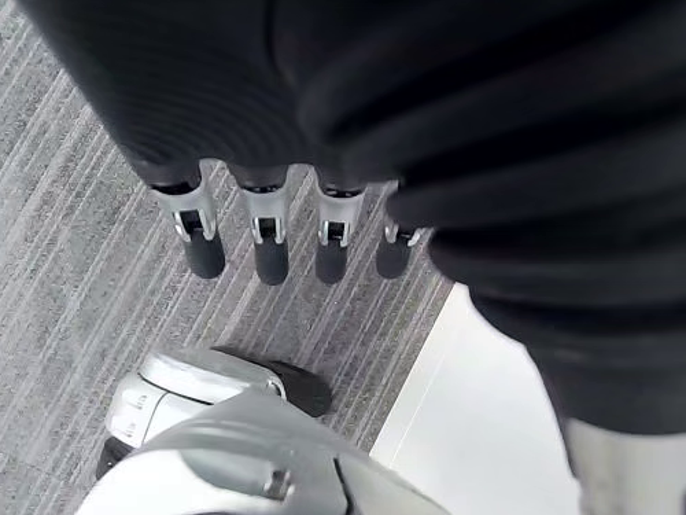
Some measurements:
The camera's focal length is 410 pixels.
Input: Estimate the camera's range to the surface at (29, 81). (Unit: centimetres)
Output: 56.2 centimetres
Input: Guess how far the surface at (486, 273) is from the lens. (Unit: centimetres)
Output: 7.4 centimetres
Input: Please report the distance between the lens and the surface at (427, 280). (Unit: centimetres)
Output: 61.0 centimetres
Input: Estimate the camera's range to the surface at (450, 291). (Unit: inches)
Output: 24.1 inches
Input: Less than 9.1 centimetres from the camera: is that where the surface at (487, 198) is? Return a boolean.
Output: true
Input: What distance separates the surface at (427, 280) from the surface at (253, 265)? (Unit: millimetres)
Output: 252 millimetres
